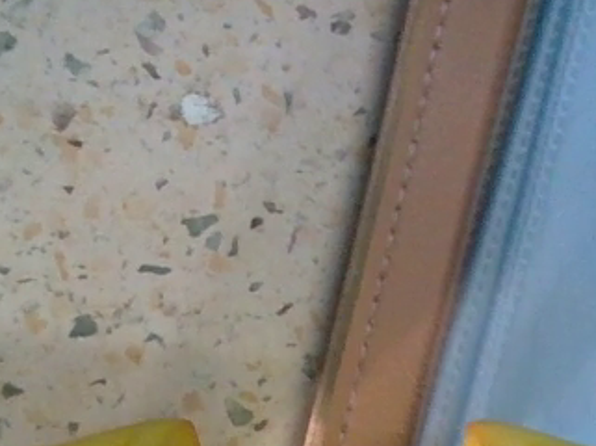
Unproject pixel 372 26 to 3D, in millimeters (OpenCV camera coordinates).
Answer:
(9, -25, 90)

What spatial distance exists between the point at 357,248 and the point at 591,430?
0.04 metres

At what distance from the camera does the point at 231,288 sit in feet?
0.30

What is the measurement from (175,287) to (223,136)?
0.75 inches

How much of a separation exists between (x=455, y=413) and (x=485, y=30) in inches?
1.92

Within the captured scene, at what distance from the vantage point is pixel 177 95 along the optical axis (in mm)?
83

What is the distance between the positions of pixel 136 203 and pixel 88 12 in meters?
0.02

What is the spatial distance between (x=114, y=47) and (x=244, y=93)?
1.6 cm

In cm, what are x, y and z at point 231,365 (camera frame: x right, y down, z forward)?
(-0.8, 1.8, 9.2)

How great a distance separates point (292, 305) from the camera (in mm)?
93

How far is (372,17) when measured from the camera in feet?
0.29

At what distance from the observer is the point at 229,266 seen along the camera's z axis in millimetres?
89

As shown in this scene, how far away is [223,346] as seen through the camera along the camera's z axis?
0.09 m

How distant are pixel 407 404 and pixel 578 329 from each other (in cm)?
2.5

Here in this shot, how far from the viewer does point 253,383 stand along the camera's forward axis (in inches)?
3.68

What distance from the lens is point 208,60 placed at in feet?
0.28

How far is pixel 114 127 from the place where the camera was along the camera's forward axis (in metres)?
0.08

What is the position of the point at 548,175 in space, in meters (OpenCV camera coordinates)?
(0.032, -0.006, 0.090)
